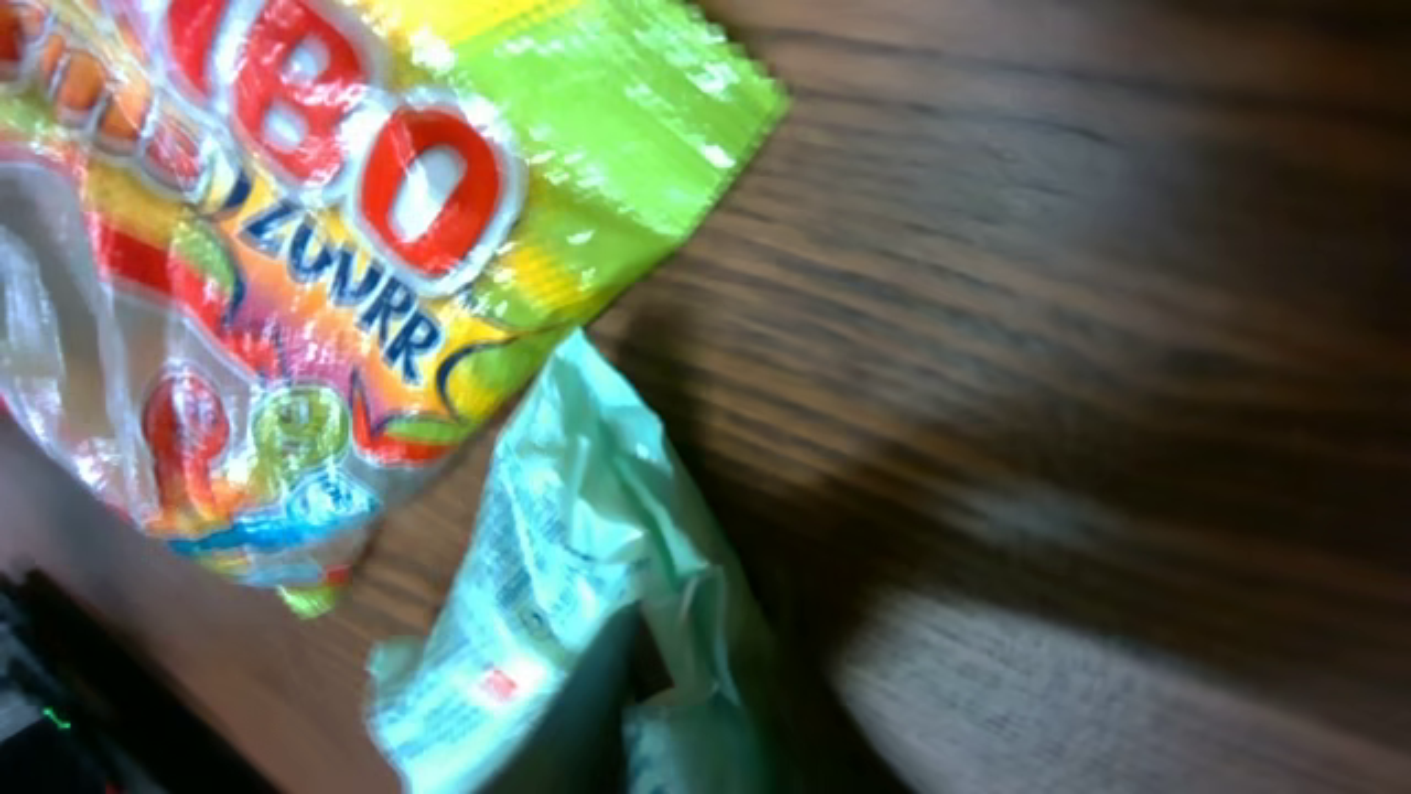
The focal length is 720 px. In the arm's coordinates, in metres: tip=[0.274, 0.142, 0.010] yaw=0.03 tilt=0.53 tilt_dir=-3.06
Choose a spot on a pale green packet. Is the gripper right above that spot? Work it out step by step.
Pale green packet: at (600, 550)
Going straight down, the gripper lands at: (764, 571)
Gap right in the picture ~ -0.015 m
Gap up in the picture ~ 0.011 m
Picture right, in the arm's axes = (cos(yaw), sin(yaw)) = (cos(0.03), sin(0.03)) = (1.000, 0.030)
Picture up, in the arm's axes = (-sin(yaw), cos(yaw)) = (-0.030, 1.000)
Move = gap right * picture right + gap up * picture up = -0.015 * (1.000, 0.030) + 0.011 * (-0.030, 1.000) = (-0.015, 0.011) m
New position = tip + move = (0.274, 0.142) + (-0.015, 0.011) = (0.259, 0.153) m
Distance to move = sqrt((-0.015)**2 + 0.011**2) = 0.019 m
Lined up (within 0.02 m)? 0.019 < 0.02, so yes
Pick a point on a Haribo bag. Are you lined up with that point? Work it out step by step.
Haribo bag: at (340, 195)
Going straight down, the gripper lands at: (764, 571)
Gap right in the picture ~ -0.054 m
Gap up in the picture ~ 0.055 m
Picture right, in the arm's axes = (cos(yaw), sin(yaw)) = (cos(0.03), sin(0.03)) = (1.000, 0.030)
Picture up, in the arm's axes = (-sin(yaw), cos(yaw)) = (-0.030, 1.000)
Move = gap right * picture right + gap up * picture up = -0.054 * (1.000, 0.030) + 0.055 * (-0.030, 1.000) = (-0.056, 0.053) m
New position = tip + move = (0.274, 0.142) + (-0.056, 0.053) = (0.218, 0.195) m
Distance to move = sqrt((-0.056)**2 + 0.053**2) = 0.077 m
Lined up (within 0.02 m)? 0.077 >= 0.02, so no
